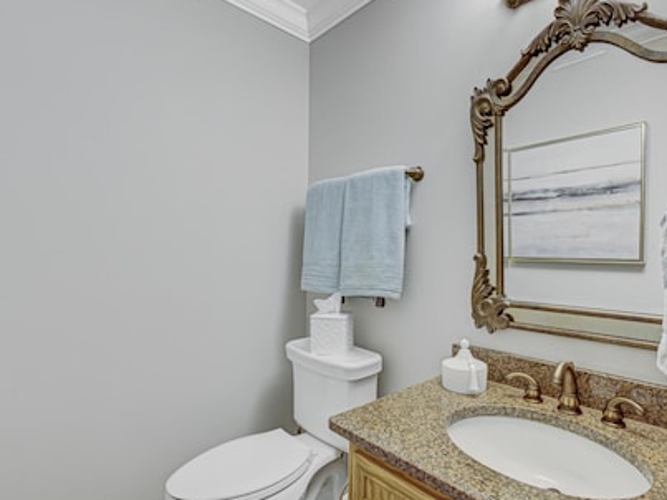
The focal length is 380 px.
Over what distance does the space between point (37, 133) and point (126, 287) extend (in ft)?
1.92

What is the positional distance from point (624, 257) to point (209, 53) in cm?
176

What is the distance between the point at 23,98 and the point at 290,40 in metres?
1.13

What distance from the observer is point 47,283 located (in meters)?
1.44

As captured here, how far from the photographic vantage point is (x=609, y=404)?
34.2 inches

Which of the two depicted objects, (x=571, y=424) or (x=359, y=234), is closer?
(x=571, y=424)

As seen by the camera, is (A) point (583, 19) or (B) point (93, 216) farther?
(B) point (93, 216)

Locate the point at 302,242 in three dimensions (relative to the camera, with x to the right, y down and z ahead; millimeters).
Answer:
(-138, -40, 2028)

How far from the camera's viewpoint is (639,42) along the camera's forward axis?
2.84 feet

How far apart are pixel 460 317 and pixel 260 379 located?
1.06 meters

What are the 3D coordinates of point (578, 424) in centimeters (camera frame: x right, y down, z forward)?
(60, 43, 87)

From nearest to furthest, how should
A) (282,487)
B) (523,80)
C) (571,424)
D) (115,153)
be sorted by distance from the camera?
(571,424) < (523,80) < (282,487) < (115,153)

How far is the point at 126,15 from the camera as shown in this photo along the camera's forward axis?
1.57 meters

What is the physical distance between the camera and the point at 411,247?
4.86 feet

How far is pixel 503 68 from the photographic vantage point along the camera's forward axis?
3.83 feet

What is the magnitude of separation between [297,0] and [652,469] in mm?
2172

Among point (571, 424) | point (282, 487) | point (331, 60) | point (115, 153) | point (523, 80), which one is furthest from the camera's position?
point (331, 60)

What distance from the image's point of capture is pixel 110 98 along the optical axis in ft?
5.03

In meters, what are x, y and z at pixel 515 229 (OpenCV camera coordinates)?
(0.57, -0.06, 1.13)

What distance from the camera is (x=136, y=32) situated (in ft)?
5.21

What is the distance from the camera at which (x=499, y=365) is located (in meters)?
1.15

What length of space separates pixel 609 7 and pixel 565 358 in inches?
37.5

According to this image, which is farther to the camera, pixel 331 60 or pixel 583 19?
pixel 331 60
